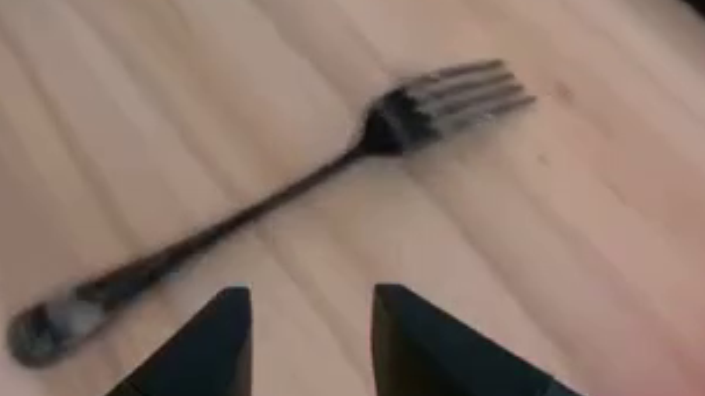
In this photo, does the spot at (161, 390) lie less than 3.7 cm from the point the shot was taken from? Return a boolean. False
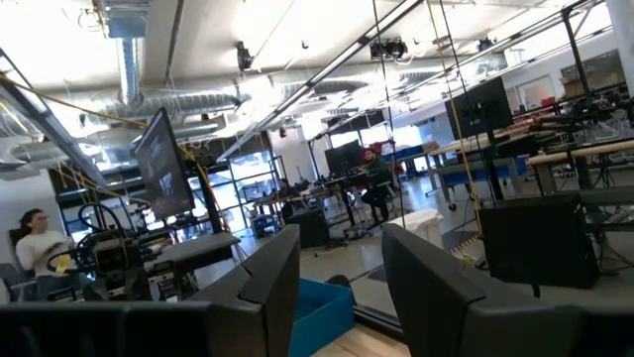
In this photo, does the spot at (253, 156) lie less than 200 cm from the point the shot was taken from? Return a boolean. False
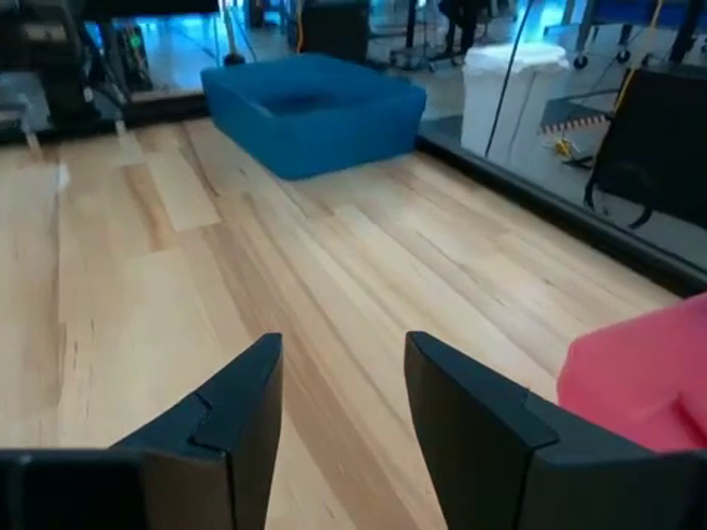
In this photo, does the spot at (80, 84) lie less than 30 cm from the point the shot was taken from? Return a boolean. False
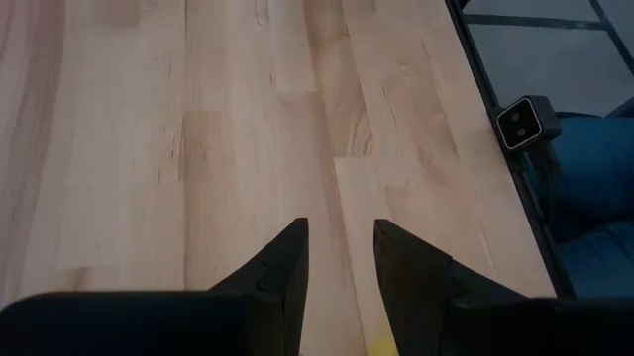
In this photo, does the spot at (92, 133) lie less than 21 cm from the point the shot was taken from? Return a boolean. False
